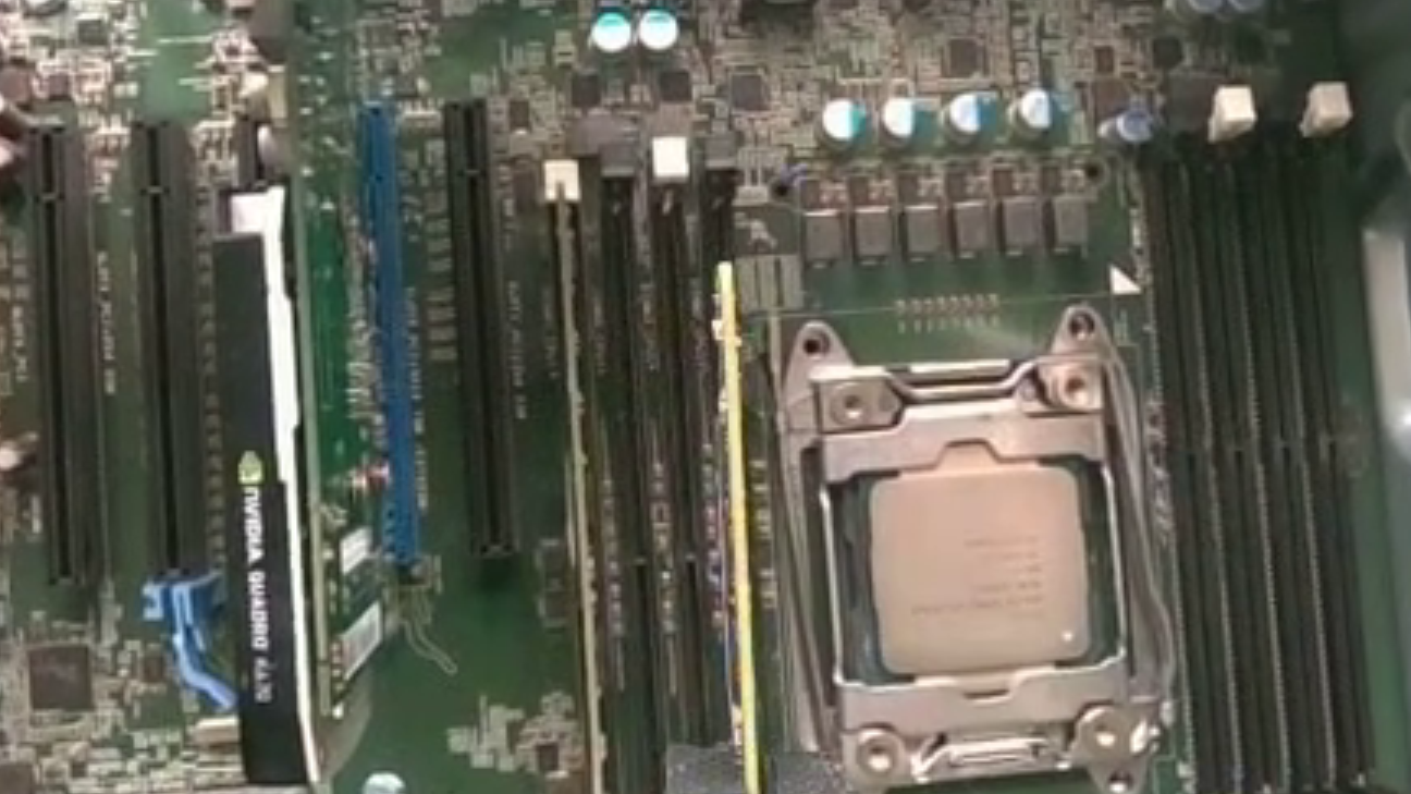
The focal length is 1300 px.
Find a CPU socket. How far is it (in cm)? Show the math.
Location: (971, 530)
Edges: (951, 363), (992, 776)
Size in the image = √((992 - 951)² + (776 - 363)²) = 415 px
Physical size ≈ 8.3 cm
Depth = focal length · physical size / size in the image = 1300 · 8.3 / 415 = 26.0 cm
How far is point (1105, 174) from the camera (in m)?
0.272
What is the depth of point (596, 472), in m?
0.259
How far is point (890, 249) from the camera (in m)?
0.262
